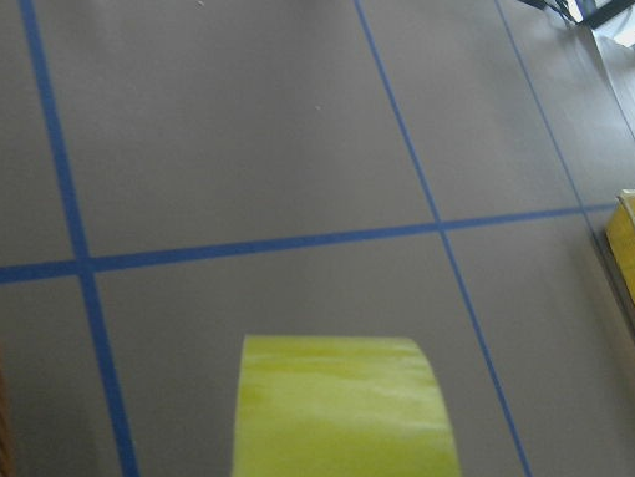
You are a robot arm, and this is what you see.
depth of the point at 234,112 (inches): 19.9
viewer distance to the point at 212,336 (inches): 16.4
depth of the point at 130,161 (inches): 16.6
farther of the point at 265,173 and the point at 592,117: point at 592,117
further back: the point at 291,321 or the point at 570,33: point at 570,33
